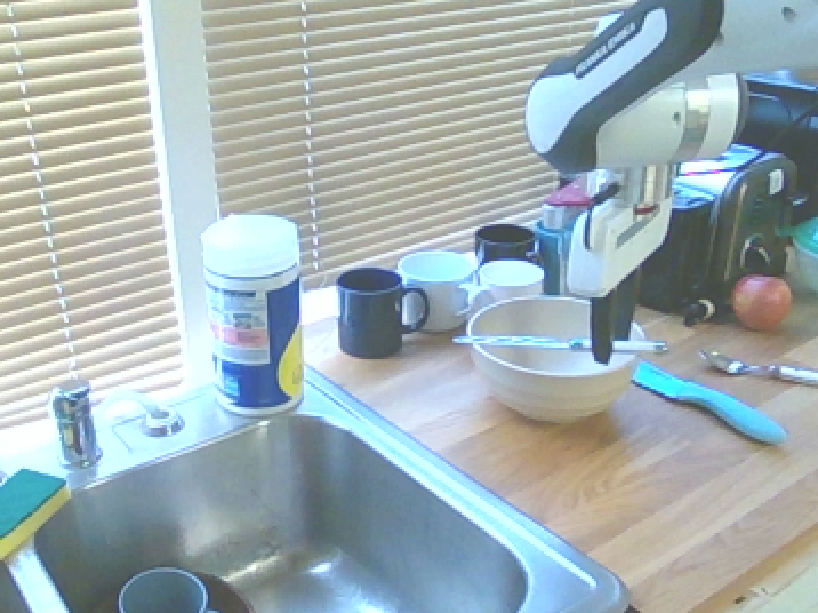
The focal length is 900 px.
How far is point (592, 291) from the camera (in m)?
0.837
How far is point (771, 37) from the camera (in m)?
0.551
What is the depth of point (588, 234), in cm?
82.0
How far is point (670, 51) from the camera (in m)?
0.594
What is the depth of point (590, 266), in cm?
82.9
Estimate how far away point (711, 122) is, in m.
0.729
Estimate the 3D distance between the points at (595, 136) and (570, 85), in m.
0.045
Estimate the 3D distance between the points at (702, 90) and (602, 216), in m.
0.146
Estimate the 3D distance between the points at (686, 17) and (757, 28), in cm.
4.3
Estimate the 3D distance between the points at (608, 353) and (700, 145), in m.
0.251
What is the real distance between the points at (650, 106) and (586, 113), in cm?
6.8
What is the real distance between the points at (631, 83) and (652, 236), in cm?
33.5
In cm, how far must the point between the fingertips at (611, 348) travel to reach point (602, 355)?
3.7
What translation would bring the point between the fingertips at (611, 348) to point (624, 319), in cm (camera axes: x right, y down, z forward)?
1.8, -3.1, 1.0
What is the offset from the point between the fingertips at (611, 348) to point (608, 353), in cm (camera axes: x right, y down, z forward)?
-1.6, 0.2, -3.7
